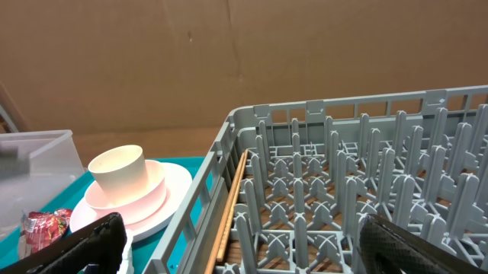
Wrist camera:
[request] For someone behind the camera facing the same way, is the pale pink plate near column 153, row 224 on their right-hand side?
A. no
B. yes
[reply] A. no
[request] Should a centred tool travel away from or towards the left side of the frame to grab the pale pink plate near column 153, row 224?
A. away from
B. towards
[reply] B. towards
